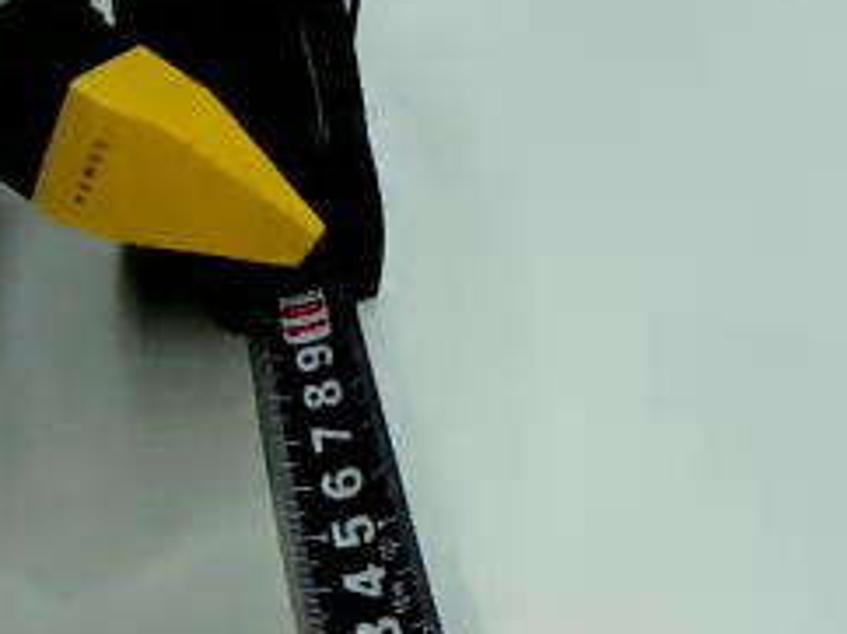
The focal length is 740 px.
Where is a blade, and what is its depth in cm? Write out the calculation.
Location: (351, 544)
Edge pixels: (292, 563), (410, 530)
Span in the image = sqrt((410 - 292)**2 + (563 - 530)**2) = 123 px
Physical span ~ 2.1 cm
Depth = focal length * physical span / span in the image = 740 * 2.1 / 123 = 12.6 cm
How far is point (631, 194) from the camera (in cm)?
18.1
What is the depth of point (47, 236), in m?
0.188
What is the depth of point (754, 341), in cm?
16.0
